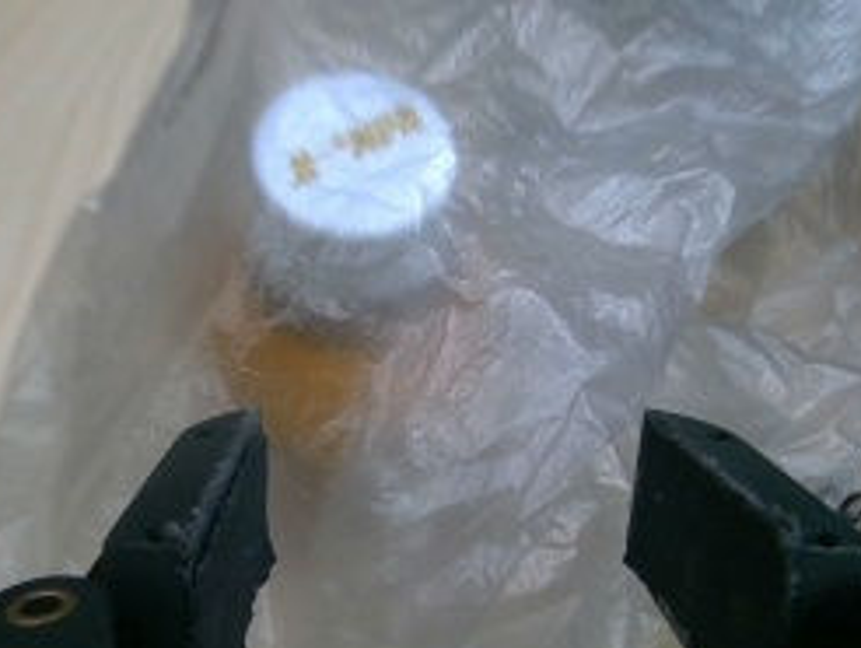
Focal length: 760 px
What's the white cap at x=351, y=141's width? Tell me briefly. Probably around 2.5 centimeters.
How far is the white cap at x=351, y=141 from where the picture was taken? Tell me briefly. Roughly 10.7 centimeters from the viewpoint.
Figure out the length of the white cap at x=351, y=141. Tell me briefly. Around 3.5 centimeters, longest side.
